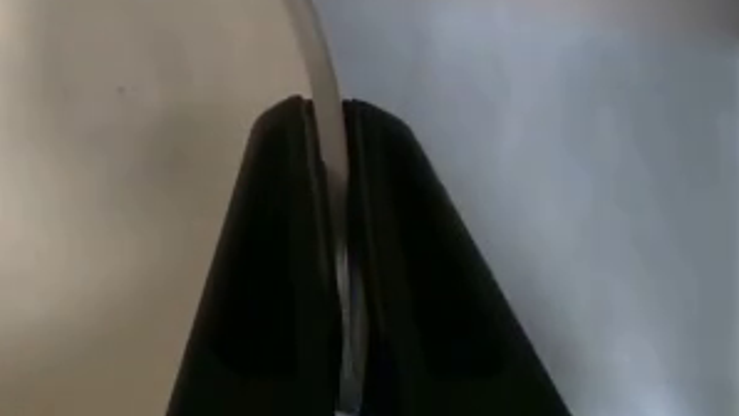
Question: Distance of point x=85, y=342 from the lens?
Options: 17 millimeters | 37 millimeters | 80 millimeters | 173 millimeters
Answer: 173 millimeters

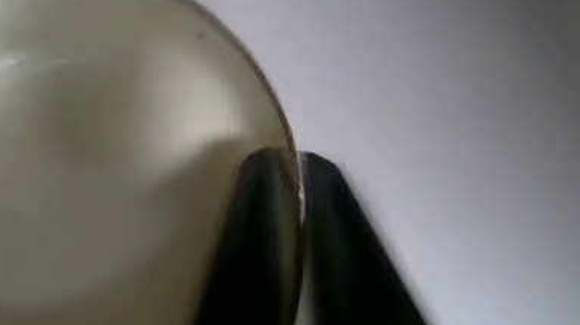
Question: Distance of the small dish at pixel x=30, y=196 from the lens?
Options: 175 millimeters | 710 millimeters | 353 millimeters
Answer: 175 millimeters

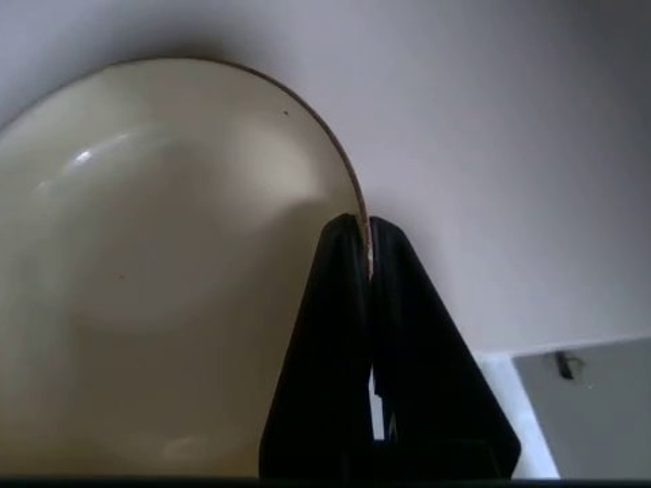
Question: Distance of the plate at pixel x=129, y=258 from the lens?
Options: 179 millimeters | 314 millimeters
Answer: 179 millimeters

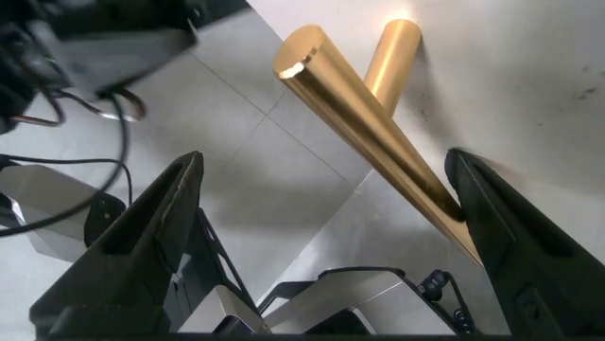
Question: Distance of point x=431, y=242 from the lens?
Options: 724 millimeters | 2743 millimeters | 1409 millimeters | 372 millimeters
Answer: 724 millimeters

